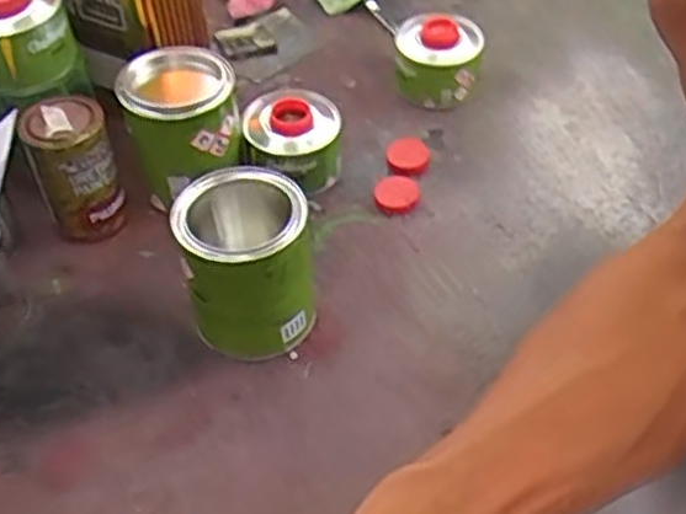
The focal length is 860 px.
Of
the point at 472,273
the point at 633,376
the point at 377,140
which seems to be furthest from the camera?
the point at 377,140

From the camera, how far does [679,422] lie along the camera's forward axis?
1.234ft

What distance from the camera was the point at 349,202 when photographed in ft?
2.996

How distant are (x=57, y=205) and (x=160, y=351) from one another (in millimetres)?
181

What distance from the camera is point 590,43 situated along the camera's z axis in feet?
3.658

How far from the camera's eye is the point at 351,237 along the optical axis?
85.1 cm

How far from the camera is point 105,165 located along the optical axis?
819 mm

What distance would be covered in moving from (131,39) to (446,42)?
350mm

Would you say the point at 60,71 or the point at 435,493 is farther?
the point at 60,71

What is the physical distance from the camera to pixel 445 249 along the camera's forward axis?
85.2 centimetres

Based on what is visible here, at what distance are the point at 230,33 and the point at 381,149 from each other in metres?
0.274

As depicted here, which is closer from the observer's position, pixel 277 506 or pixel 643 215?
pixel 277 506

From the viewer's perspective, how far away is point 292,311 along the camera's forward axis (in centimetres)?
74.3

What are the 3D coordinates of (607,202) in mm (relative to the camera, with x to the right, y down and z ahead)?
(276, -57, 890)

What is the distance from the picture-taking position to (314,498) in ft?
2.281

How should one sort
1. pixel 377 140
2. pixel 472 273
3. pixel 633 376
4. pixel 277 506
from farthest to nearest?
pixel 377 140, pixel 472 273, pixel 277 506, pixel 633 376

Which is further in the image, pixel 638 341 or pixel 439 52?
pixel 439 52

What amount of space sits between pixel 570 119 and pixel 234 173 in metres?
0.448

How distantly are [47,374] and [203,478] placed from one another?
0.590 feet

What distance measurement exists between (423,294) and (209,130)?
0.253 meters

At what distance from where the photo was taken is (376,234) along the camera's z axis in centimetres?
86.1

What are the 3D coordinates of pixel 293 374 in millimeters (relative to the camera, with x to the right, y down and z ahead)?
(-43, 103, 759)

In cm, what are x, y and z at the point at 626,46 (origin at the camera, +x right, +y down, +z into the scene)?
(37.2, -27.8, 112.2)
